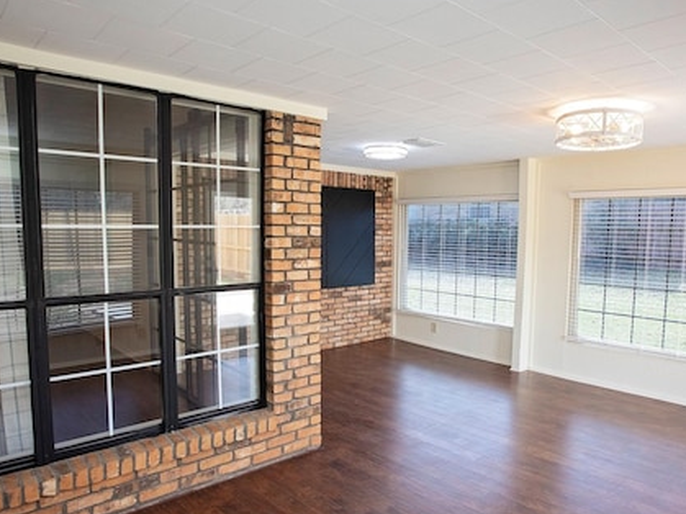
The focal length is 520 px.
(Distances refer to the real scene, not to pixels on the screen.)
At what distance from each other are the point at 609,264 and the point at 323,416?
332 centimetres

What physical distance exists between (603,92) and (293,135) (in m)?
1.94

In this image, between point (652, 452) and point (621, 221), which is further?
point (621, 221)

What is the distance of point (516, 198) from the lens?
19.6 ft

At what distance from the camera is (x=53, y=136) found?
2.80m

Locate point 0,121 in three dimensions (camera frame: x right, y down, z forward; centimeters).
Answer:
(-165, -65, 268)

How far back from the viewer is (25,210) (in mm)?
2716

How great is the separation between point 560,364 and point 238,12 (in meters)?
5.01

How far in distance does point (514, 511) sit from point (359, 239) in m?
4.76

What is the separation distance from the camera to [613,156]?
5.09 meters

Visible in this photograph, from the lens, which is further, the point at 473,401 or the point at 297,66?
the point at 473,401

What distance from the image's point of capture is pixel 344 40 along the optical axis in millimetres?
2293

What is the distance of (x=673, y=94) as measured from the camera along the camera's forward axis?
2889 mm

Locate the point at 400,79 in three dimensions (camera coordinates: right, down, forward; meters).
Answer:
(0.32, -0.96, 2.83)

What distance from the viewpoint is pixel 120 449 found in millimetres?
2968

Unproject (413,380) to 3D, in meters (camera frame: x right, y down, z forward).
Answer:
(0.78, 1.35, 5.51)

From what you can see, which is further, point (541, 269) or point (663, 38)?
point (541, 269)

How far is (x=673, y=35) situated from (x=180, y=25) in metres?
2.03

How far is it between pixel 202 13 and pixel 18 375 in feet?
6.59

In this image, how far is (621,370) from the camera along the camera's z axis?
507 centimetres

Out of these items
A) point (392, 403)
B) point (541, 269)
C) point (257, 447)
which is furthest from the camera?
point (541, 269)

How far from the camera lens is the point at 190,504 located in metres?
3.02

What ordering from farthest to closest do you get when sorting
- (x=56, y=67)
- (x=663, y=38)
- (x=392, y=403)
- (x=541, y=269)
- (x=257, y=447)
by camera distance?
1. (x=541, y=269)
2. (x=392, y=403)
3. (x=257, y=447)
4. (x=56, y=67)
5. (x=663, y=38)
